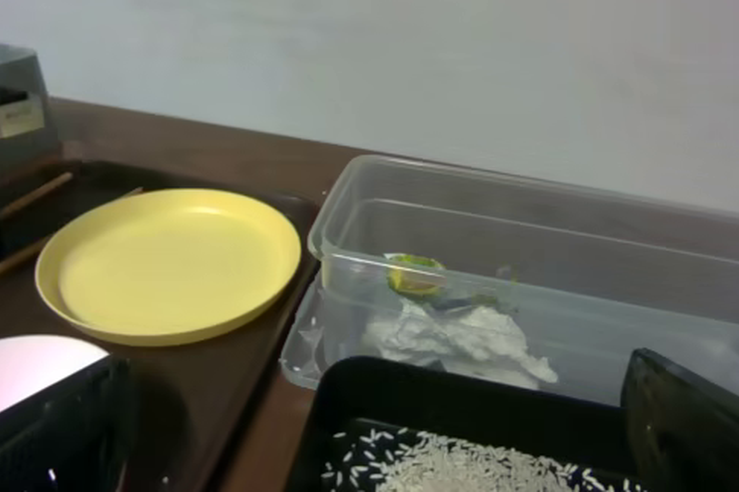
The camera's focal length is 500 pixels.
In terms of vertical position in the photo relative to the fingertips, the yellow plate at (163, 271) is further up.
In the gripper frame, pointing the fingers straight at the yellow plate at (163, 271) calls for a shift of 15.8 cm left and 12.1 cm down.
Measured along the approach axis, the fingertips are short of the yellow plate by 24.9 cm.
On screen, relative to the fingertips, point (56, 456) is lower.
